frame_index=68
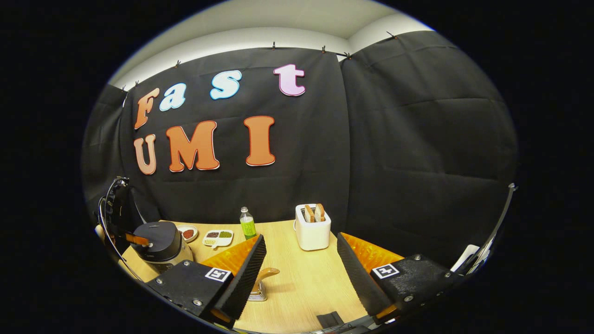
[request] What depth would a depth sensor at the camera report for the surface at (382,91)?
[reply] approximately 61.7 cm
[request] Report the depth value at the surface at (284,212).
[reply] approximately 87.7 cm
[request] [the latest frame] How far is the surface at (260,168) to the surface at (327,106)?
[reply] approximately 59.2 cm
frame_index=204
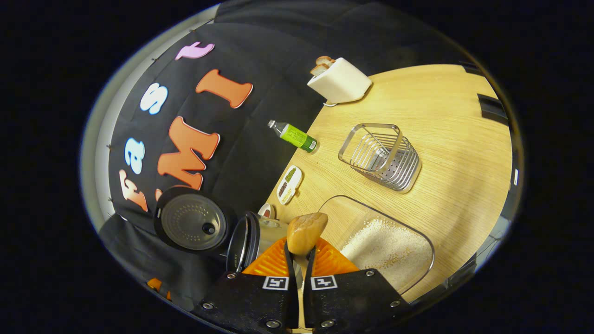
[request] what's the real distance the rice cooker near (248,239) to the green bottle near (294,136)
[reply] approximately 39.9 cm
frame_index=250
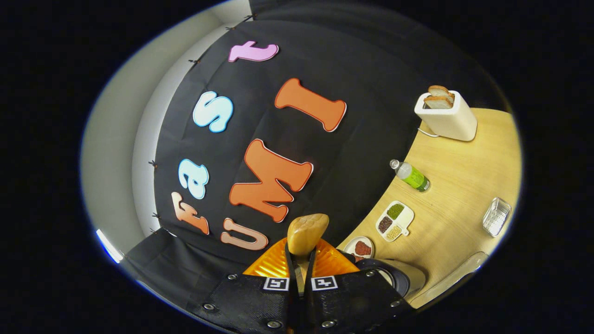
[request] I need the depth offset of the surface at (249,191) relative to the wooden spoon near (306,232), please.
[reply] approximately 55.3 cm
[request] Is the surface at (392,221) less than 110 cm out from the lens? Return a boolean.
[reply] true
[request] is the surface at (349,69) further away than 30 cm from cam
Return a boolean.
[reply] true
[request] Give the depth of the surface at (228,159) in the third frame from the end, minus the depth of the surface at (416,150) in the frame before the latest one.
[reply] 54.1 cm
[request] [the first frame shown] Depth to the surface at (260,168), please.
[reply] approximately 80.2 cm
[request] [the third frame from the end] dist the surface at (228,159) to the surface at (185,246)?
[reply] approximately 55.4 cm
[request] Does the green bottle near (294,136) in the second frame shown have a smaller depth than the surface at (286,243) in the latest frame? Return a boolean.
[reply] false
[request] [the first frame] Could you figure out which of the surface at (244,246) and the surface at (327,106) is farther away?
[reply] the surface at (327,106)
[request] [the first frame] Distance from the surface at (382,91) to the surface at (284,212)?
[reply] approximately 100.8 cm
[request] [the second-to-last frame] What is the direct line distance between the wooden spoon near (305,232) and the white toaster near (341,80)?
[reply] approximately 46.7 cm
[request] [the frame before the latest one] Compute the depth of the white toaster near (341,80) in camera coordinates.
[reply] approximately 36.3 cm
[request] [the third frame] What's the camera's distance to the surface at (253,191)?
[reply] approximately 65.5 cm
